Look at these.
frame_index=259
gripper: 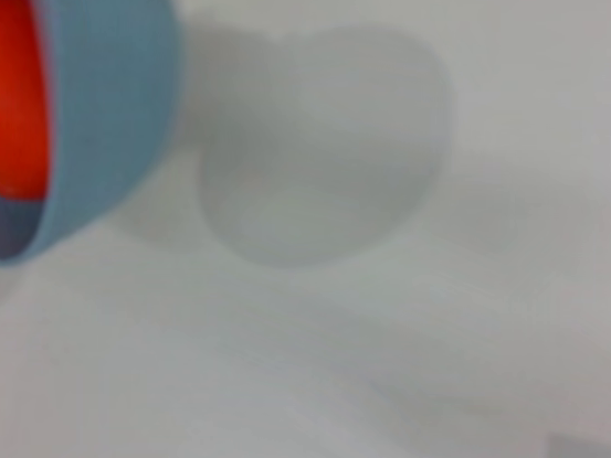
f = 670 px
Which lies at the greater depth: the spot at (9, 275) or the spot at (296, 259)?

The spot at (9, 275)

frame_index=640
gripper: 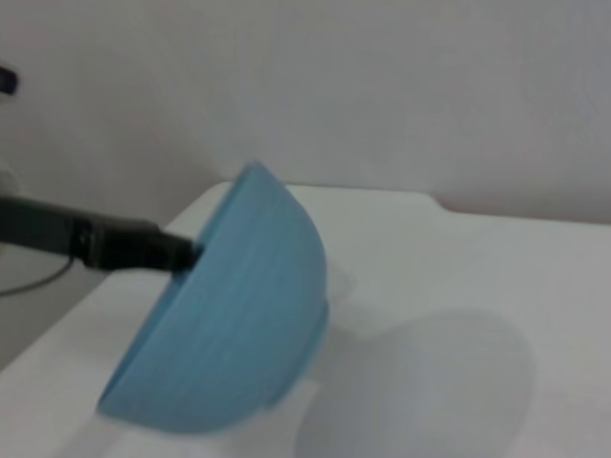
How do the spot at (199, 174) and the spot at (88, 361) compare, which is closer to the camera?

The spot at (88, 361)

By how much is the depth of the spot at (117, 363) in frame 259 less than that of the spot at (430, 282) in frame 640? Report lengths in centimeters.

13.9 centimeters

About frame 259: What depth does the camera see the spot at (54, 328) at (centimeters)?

42.4 centimeters

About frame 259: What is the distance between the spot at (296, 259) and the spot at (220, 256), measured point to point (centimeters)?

5.0 centimeters

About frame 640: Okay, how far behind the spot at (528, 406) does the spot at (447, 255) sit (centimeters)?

15.6 centimeters

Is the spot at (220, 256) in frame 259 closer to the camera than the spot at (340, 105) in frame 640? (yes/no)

Yes

